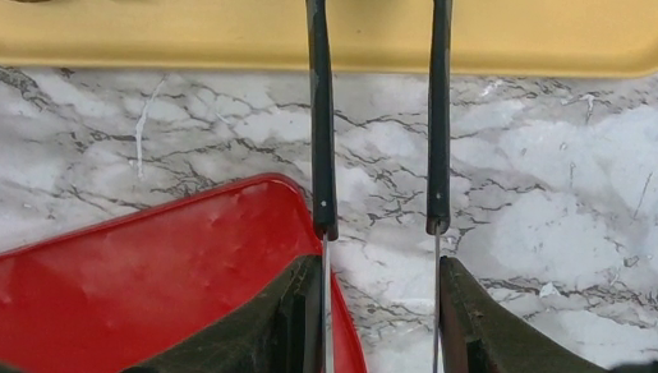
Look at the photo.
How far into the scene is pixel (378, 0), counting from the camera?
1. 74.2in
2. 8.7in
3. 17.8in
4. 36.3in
2

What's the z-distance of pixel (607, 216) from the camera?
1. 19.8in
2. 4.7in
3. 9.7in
3

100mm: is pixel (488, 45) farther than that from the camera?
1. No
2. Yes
2

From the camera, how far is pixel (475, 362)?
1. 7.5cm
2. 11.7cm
1

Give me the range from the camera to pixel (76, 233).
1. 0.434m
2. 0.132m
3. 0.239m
3

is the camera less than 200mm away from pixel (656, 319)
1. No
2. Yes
1

